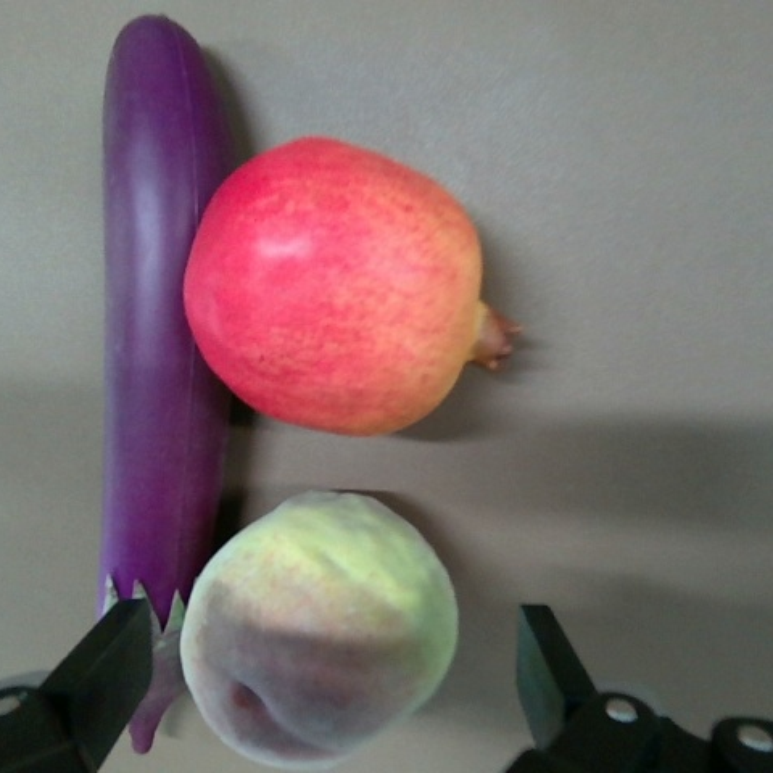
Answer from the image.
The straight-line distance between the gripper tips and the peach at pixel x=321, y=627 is one centimetre.
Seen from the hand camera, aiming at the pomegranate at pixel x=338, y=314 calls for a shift up.
